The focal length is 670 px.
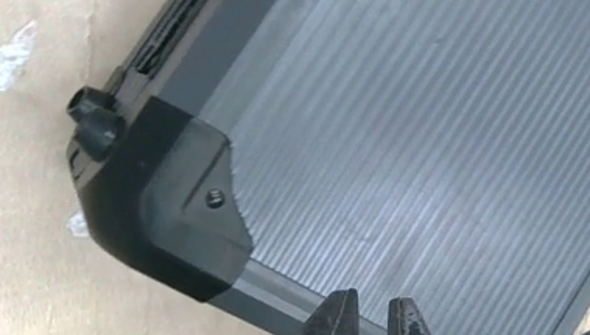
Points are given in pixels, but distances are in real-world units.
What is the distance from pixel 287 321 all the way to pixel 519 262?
10.3 cm

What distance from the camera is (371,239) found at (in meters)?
0.236

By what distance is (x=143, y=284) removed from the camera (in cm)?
31.4

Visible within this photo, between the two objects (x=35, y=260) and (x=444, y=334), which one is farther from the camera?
(x=35, y=260)

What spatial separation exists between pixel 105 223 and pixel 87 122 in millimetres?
37

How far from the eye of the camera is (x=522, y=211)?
0.261 metres

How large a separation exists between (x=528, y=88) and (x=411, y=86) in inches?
2.07

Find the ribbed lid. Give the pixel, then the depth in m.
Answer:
(486, 83), 0.240 m

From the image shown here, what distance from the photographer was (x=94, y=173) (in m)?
0.210

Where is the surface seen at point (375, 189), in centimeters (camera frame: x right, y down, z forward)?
(2.8, 0.8, 23.2)

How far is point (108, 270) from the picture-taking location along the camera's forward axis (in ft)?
1.004

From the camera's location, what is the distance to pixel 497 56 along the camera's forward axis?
0.239 m

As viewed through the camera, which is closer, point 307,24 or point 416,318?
point 416,318

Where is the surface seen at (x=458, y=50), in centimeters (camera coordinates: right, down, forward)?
(5.7, -4.1, 23.2)

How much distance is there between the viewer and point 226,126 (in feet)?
0.679

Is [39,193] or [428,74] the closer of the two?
[428,74]

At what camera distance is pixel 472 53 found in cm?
23.4

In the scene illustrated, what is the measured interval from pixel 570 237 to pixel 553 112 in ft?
0.190
